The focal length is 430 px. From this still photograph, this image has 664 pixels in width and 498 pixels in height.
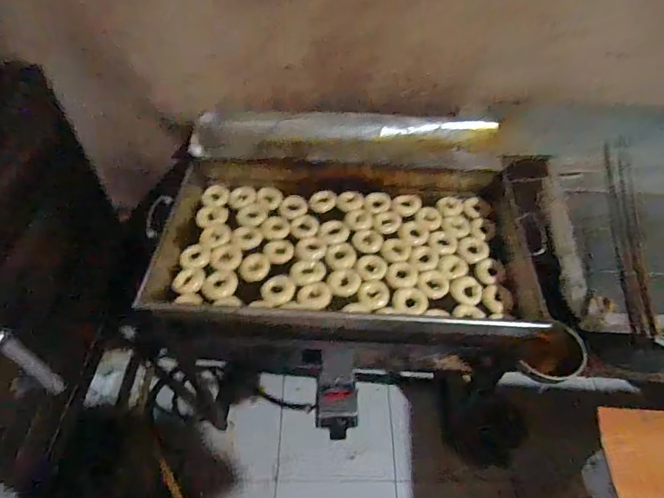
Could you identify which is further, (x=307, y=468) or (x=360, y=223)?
(x=307, y=468)

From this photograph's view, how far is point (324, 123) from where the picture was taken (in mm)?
1225

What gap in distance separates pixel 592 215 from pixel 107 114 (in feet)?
4.00

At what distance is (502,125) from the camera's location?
3.754 feet

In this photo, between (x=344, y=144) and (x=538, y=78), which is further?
(x=344, y=144)

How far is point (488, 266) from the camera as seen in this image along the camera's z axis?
3.405ft

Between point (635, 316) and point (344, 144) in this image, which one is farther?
point (344, 144)

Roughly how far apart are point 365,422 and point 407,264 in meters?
0.76

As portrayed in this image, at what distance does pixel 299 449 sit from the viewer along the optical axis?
1489 millimetres

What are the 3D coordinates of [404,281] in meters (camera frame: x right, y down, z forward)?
(0.170, 0.077, 1.014)

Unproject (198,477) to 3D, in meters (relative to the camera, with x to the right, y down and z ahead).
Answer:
(-0.458, 0.783, 1.480)

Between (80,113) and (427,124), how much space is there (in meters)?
0.89

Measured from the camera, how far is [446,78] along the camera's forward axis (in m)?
1.12

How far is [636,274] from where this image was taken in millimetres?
948

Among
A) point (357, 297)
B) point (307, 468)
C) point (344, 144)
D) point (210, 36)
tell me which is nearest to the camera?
point (357, 297)

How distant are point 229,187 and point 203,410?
817 mm

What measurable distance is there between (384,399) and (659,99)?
50.01 inches

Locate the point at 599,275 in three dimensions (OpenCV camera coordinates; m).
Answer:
(0.634, 0.062, 1.022)

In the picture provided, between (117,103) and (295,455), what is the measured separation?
121.4 cm

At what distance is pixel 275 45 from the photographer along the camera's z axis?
1.13m

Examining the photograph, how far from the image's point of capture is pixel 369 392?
159.9cm

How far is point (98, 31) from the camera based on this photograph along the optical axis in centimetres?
99.2

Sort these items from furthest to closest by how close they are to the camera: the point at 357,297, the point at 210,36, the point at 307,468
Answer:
1. the point at 307,468
2. the point at 210,36
3. the point at 357,297
